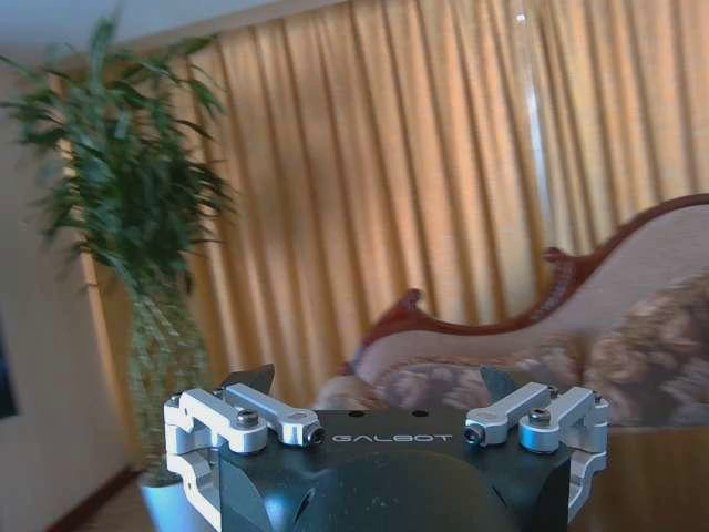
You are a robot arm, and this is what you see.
How far away does point x=211, y=150 sit from the point where this was shot?
2.37 metres
How far away does point x=679, y=94 sit from the point where this was shot?
2.09 metres
How far away does point x=666, y=214 sit from the point where this was shot?
1.62 metres
How far away does point x=136, y=150 sit from the point where this was shot?
1.62 metres
How far away does point x=523, y=102 sit from the point where this was shot?
2.15 metres
How far away does point x=625, y=197 sit from the point where this was shot?
2.17 metres
From this vantage point, how far off is point x=149, y=284?
1.71 metres
